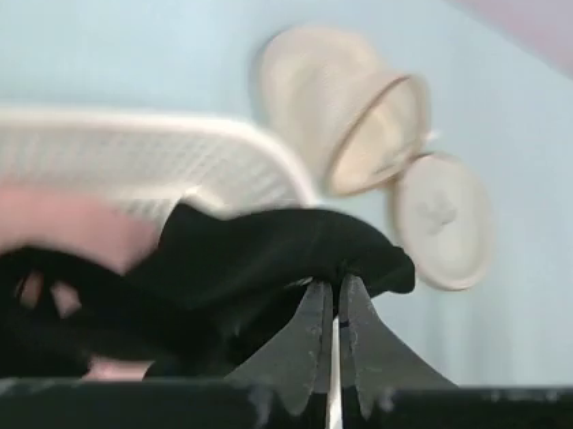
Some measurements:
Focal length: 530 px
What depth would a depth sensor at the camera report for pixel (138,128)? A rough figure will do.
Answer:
about 35 centimeters
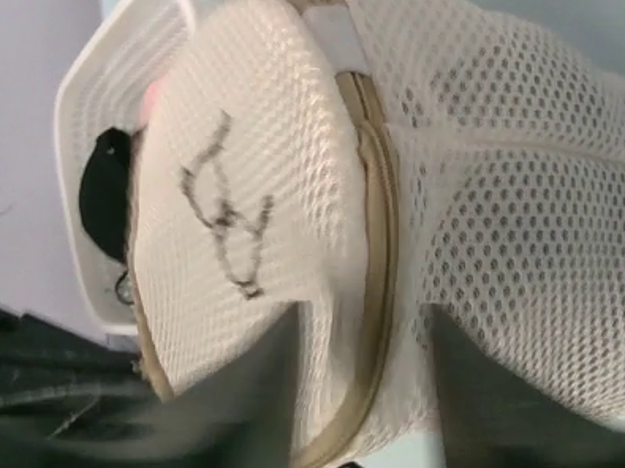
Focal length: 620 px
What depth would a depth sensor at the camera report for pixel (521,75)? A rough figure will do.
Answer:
about 17 centimeters
